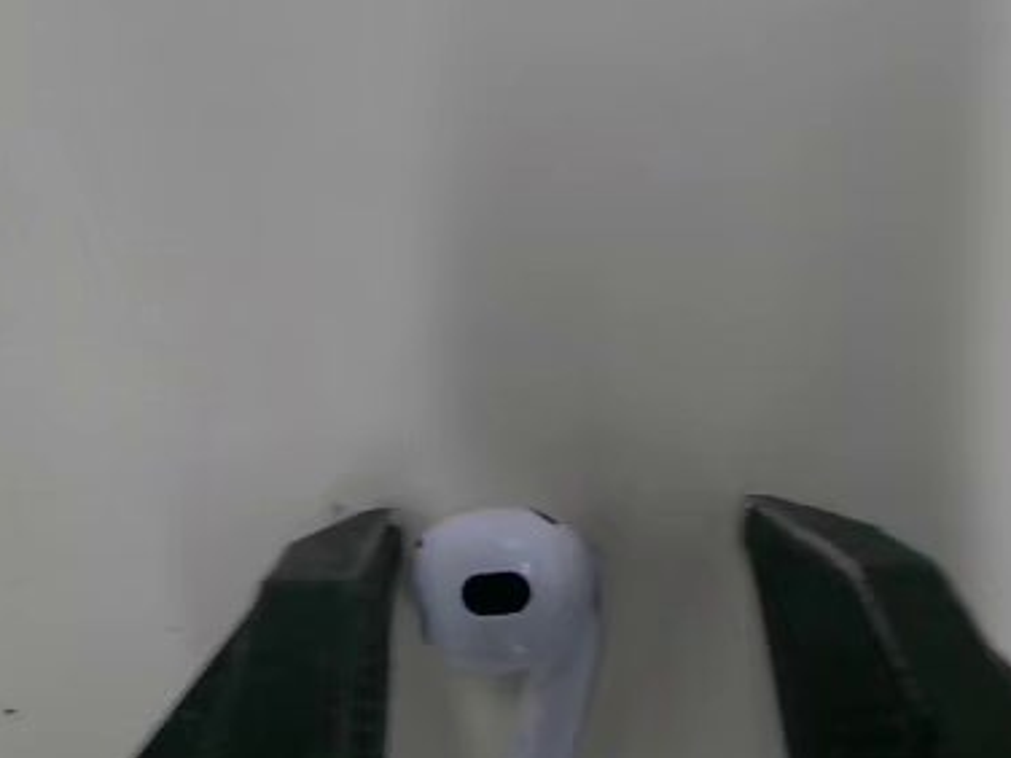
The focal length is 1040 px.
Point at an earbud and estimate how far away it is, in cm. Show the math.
Pixel: (506, 590)
Edge pixels: (446, 655), (596, 645)
Apparent span = sqrt((596 - 446)^2 + (655 - 645)^2) = 150 px
Physical span ≈ 1.5 cm
Distance from the camera = focal length * physical span / apparent span = 1040 * 1.5 / 150 = 10.4 cm
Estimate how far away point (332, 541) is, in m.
0.087
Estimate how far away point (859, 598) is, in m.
0.074
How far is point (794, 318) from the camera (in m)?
0.102
